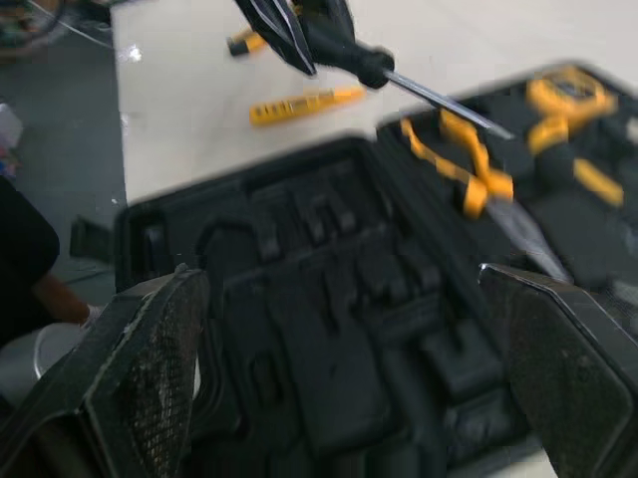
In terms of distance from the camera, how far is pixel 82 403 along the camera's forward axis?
0.050 metres

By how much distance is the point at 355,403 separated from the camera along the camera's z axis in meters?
0.183

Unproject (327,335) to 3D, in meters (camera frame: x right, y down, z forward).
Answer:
(0.004, 0.051, 0.206)

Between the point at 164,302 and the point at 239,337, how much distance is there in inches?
5.97

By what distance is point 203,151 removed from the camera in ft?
1.111

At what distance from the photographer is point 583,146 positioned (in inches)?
10.33

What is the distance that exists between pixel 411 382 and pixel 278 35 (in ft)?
0.641

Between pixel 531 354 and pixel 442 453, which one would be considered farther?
pixel 442 453

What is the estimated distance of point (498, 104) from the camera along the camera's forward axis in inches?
11.62

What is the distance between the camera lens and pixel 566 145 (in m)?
0.258

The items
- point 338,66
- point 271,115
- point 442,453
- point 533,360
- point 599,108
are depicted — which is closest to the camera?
point 533,360

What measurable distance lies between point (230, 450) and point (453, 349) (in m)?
0.116

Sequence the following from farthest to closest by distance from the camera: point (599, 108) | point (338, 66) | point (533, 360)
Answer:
point (599, 108) > point (338, 66) > point (533, 360)

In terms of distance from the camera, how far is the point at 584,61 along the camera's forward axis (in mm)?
348

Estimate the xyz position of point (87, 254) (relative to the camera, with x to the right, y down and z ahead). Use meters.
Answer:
(-0.138, 0.009, 0.229)

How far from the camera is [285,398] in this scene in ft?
0.625

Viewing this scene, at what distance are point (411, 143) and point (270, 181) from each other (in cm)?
10.6

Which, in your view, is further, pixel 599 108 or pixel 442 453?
pixel 599 108

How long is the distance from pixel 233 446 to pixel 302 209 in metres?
0.147

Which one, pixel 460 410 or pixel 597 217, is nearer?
pixel 460 410

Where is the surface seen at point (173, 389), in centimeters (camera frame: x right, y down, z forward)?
(-2.7, 2.8, 7.2)

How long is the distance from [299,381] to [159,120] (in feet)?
0.994

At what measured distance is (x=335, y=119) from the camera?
0.343 meters
